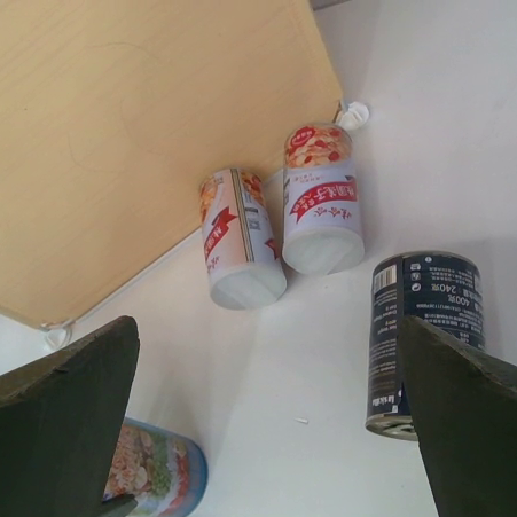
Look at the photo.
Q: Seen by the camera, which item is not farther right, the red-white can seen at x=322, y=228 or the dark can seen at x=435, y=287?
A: the red-white can
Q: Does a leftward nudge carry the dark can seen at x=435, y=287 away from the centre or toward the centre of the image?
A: toward the centre
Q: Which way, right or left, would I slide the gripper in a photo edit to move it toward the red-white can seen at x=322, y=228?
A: right
